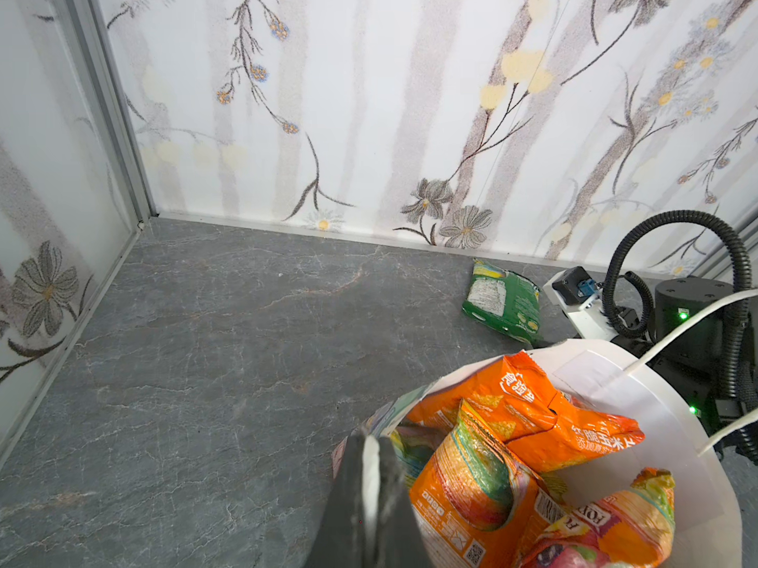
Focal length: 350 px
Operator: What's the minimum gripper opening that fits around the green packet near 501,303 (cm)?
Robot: About 12.4 cm
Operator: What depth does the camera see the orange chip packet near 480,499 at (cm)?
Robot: About 22.1 cm
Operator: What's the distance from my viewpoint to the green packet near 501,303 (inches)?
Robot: About 22.4 in
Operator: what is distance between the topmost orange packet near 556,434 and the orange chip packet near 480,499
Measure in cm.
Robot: About 6.3 cm
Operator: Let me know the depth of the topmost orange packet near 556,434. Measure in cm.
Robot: About 22.9 cm
